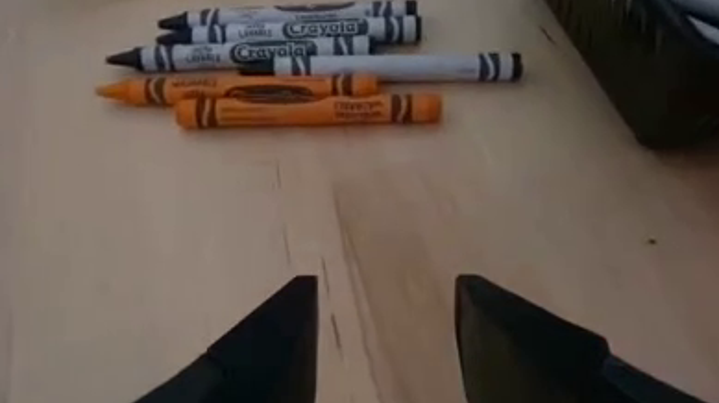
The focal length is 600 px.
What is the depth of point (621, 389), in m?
0.065
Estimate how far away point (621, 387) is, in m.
0.065
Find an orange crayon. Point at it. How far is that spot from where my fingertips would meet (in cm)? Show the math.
Where the fingertips would meet: pixel (400, 306), depth ≈ 11.0 cm
Orange crayon: pixel (387, 109), depth ≈ 18.3 cm
Ahead = object depth - fingertip depth = 18.3 - 11.0 = 7.3 cm
Right of the fingertips ≈ 0.3 cm
Down from the fingertips ≈ -4.7 cm
Straight-line distance = √(ahead² + right² + down²) = √(7.3² + 0.3² + (-4.7)²) = 8.7 cm
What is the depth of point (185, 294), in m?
0.161
